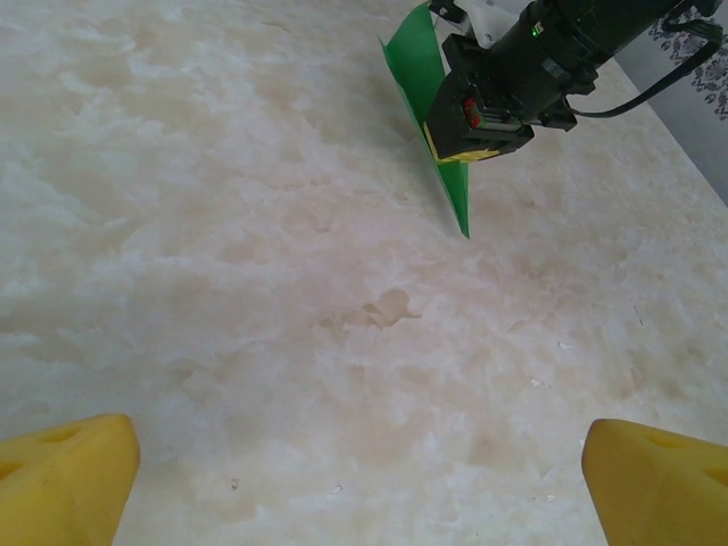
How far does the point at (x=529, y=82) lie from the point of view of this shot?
Its depth is about 27.9 cm.
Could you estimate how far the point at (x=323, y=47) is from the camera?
Around 44.9 cm.
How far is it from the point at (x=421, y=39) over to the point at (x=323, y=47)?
About 12.4 cm, straight-line.
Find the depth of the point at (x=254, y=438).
The camera is 25.0 cm from the point at (x=254, y=438).
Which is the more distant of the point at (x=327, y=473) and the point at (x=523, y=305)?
I think the point at (x=523, y=305).
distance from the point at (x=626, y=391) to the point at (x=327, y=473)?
Roughly 27.3 cm.
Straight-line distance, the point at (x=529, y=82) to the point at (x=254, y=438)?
It's about 27.1 cm.
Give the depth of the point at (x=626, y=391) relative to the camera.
37.5 cm, roughly.
